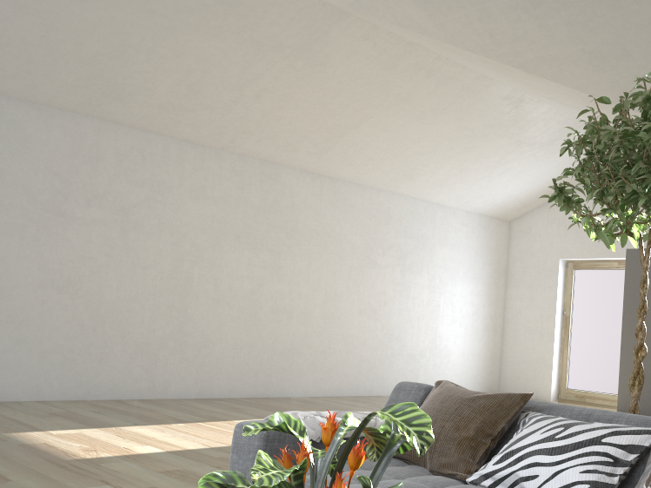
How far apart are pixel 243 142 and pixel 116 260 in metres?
1.90

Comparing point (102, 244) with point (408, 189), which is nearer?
point (102, 244)

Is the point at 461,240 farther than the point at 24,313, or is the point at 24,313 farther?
the point at 461,240

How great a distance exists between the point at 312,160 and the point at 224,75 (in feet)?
6.66

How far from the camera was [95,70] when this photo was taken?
7312 mm

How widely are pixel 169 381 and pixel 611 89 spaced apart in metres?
5.32

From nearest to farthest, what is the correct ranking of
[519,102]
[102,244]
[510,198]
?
[102,244]
[519,102]
[510,198]

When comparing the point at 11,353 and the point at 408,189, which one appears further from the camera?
the point at 408,189

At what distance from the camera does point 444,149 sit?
963cm

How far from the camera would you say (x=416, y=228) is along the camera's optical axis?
10.8 meters

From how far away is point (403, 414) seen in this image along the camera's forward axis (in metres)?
1.15

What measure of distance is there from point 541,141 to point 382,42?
10.7 ft

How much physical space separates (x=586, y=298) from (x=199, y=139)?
6122 mm

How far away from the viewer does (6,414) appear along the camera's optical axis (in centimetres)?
652

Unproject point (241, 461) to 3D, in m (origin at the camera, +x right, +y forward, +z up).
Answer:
(-0.30, 2.79, -0.78)

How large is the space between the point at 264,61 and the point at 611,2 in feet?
11.0

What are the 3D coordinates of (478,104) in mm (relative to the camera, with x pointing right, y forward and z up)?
(1742, 8742, 1590)

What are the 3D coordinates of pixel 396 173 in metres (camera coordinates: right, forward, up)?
(0.93, 10.03, 0.92)

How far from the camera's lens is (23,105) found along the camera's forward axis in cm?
758

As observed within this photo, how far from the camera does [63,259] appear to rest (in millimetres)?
7752

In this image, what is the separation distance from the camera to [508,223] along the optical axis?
12.2 meters

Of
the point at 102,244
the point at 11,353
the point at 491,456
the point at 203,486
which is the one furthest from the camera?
the point at 102,244

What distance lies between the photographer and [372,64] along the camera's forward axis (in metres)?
7.77
